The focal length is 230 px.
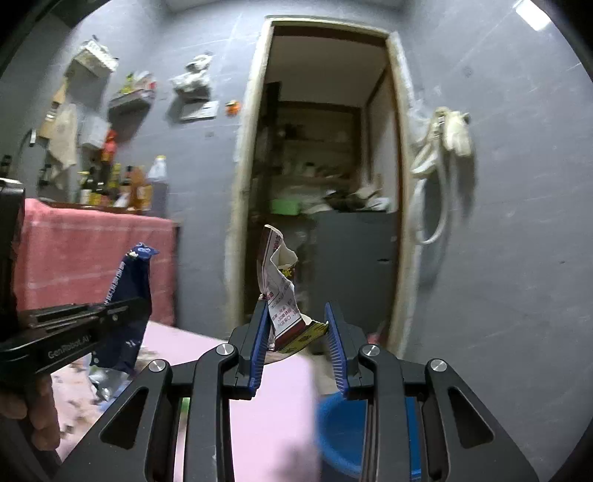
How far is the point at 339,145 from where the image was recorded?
6.645ft

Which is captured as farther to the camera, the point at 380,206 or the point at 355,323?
the point at 380,206

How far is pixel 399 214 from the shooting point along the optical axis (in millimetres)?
922

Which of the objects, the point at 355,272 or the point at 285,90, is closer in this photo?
the point at 355,272

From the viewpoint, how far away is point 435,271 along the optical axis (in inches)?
32.12

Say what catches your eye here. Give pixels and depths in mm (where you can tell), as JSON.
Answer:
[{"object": "white-and-red wrapper", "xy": [278, 292]}, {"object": "table", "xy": [259, 407], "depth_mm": 244}, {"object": "bin", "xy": [333, 426]}]

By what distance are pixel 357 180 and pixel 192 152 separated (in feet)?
5.248

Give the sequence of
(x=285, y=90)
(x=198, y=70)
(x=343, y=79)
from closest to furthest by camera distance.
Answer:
1. (x=198, y=70)
2. (x=343, y=79)
3. (x=285, y=90)

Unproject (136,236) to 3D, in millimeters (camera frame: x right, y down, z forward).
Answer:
(-443, -30, 533)

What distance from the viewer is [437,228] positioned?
78.6cm

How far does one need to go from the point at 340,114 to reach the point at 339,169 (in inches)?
24.33

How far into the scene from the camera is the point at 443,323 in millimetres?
706

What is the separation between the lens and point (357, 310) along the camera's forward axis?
1211 millimetres

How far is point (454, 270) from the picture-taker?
0.685 metres

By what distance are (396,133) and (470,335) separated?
3.019ft

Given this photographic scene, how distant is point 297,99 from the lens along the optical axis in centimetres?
195.8

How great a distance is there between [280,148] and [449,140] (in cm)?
173.3

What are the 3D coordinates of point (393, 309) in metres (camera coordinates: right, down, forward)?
(0.437, 0.273, 0.913)
